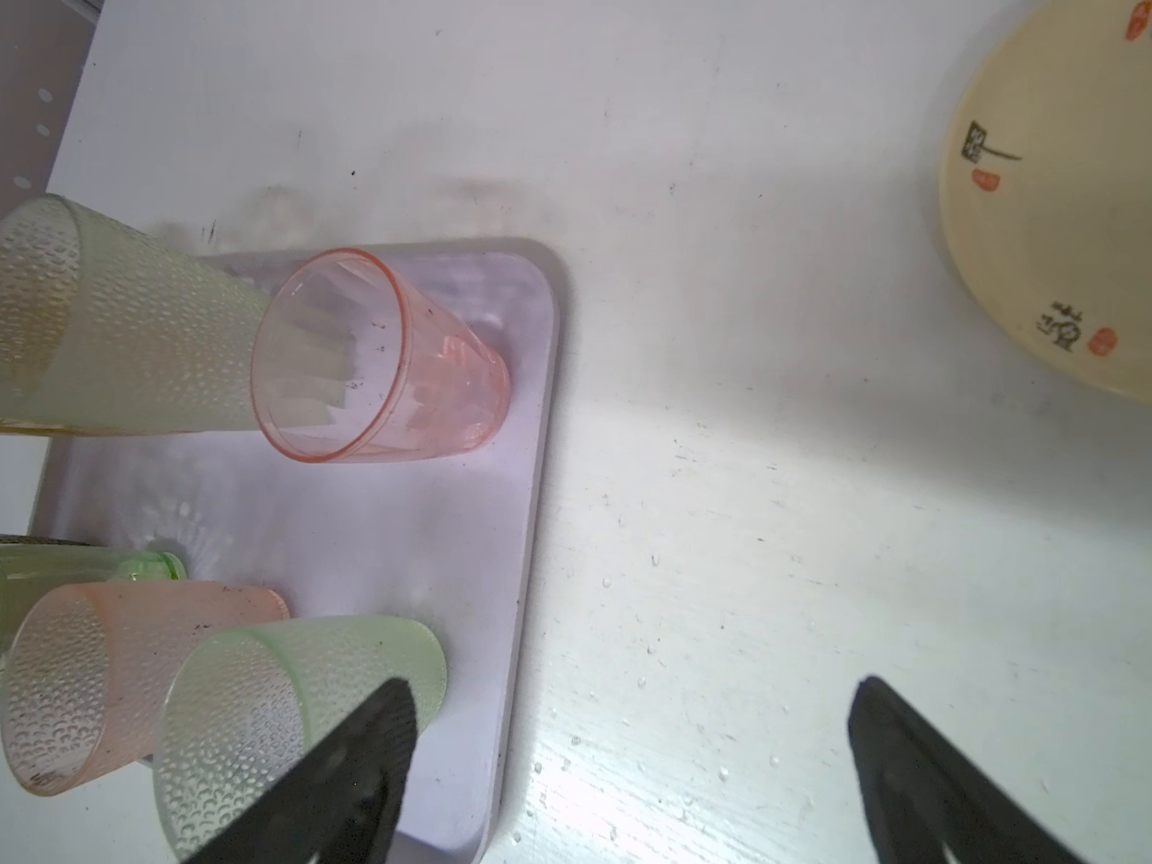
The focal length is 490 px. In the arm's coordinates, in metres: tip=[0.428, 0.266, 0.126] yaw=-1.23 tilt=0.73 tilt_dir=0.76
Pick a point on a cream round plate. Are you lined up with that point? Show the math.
Cream round plate: pixel (1133, 172)
Going straight down, the gripper lands at: (724, 608)
Offset right in the image ≈ 0.151 m
Offset up in the image ≈ 0.144 m
Image right, in the arm's axes = (cos(yaw), sin(yaw)) = (cos(-1.23), sin(-1.23)) = (0.334, -0.942)
Image up, in the arm's axes = (-sin(yaw), cos(yaw)) = (0.942, 0.334)
Move = offset right · image right + offset up · image up = 0.151 · (0.334, -0.942) + 0.144 · (0.942, 0.334) = (0.186, -0.094) m
New position = tip + move = (0.428, 0.266) + (0.186, -0.094) = (0.614, 0.172) m
Distance to move = √(0.186² + (-0.094)²) = 0.208 m
Lined up (within 0.02 m)? 0.208 ≥ 0.02, so no
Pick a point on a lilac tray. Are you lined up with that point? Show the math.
Lilac tray: pixel (399, 538)
Going straight down, the gripper lands at: (724, 608)
Offset right in the image ≈ -0.163 m
Offset up in the image ≈ 0.027 m
Image right, in the arm's axes = (cos(yaw), sin(yaw)) = (cos(-1.23), sin(-1.23)) = (0.334, -0.942)
Image up, in the arm's axes = (-sin(yaw), cos(yaw)) = (0.942, 0.334)
Move = offset right · image right + offset up · image up = -0.163 · (0.334, -0.942) + 0.027 · (0.942, 0.334) = (-0.029, 0.163) m
New position = tip + move = (0.428, 0.266) + (-0.029, 0.163) = (0.399, 0.429) m
Distance to move = √((-0.029)² + 0.163²) = 0.166 m
Lined up (within 0.02 m)? 0.166 ≥ 0.02, so no
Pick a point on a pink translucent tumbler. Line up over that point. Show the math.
Pink translucent tumbler: pixel (389, 409)
Going straight down, the gripper lands at: (724, 608)
Offset right in the image ≈ -0.097 m
Offset up in the image ≈ 0.068 m
Image right, in the arm's axes = (cos(yaw), sin(yaw)) = (cos(-1.23), sin(-1.23)) = (0.334, -0.942)
Image up, in the arm's axes = (-sin(yaw), cos(yaw)) = (0.942, 0.334)
Move = offset right · image right + offset up · image up = -0.097 · (0.334, -0.942) + 0.068 · (0.942, 0.334) = (0.032, 0.114) m
New position = tip + move = (0.428, 0.266) + (0.032, 0.114) = (0.460, 0.380) m
Distance to move = √(0.032² + 0.114²) = 0.118 m
Lined up already (within 0.02 m)? 0.118 ≥ 0.02, so no
